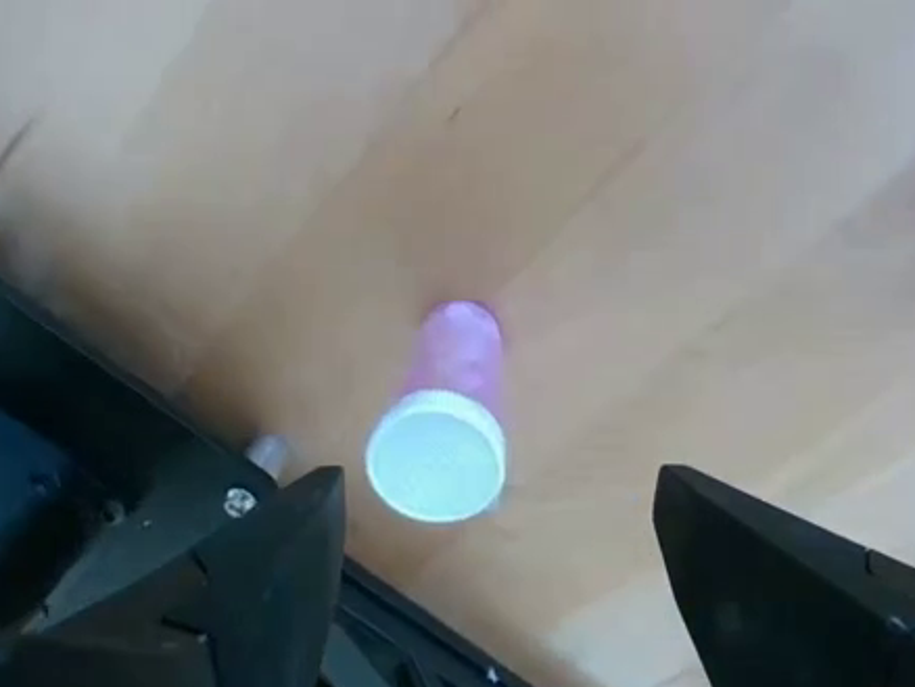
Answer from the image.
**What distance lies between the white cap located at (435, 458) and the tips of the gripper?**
2.6 centimeters

